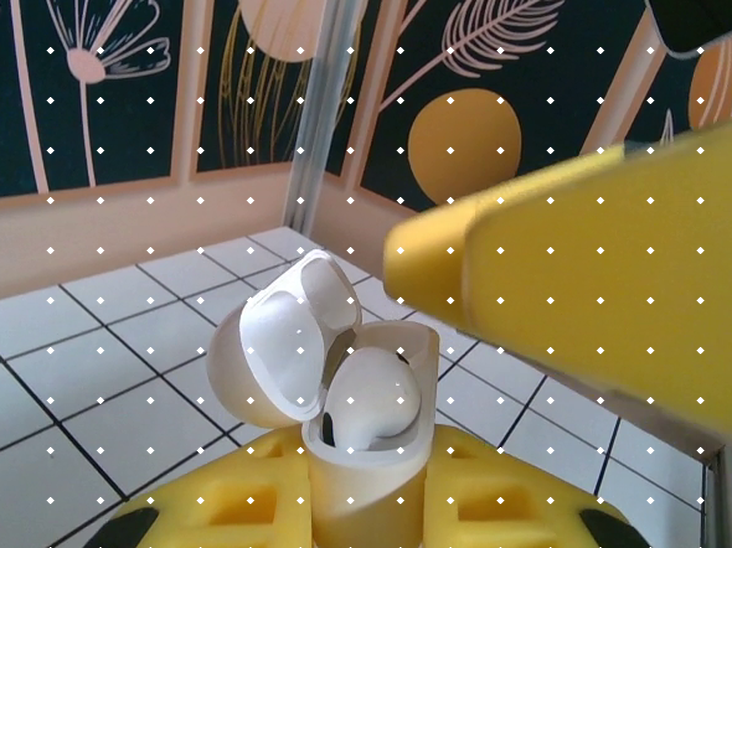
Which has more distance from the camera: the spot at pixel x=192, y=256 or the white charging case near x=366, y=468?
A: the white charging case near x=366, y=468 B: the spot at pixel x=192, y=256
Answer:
B: the spot at pixel x=192, y=256
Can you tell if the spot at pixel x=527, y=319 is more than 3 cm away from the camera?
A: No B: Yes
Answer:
B: Yes
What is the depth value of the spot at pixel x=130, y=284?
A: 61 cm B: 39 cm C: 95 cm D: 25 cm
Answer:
A: 61 cm
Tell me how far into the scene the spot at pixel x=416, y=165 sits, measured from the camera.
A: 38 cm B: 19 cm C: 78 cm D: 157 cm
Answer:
C: 78 cm
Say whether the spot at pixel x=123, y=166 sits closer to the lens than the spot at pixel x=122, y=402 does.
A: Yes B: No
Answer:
B: No
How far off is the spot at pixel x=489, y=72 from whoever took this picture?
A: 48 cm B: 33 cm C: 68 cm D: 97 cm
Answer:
C: 68 cm
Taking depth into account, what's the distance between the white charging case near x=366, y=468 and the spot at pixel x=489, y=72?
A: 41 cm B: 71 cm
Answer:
B: 71 cm
